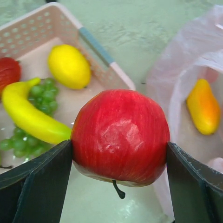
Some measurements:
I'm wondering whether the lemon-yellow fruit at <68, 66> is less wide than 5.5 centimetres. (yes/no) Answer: No.
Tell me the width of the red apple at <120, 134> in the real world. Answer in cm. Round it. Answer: Somewhere near 7 centimetres.
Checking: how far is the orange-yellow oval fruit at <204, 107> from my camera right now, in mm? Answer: 405 millimetres, roughly.
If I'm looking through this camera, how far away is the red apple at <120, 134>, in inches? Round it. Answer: Depth: 5 inches.
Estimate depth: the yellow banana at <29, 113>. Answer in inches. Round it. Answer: 11 inches from the camera.
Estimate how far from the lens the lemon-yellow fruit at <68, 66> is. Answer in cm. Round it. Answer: 33 centimetres or so.
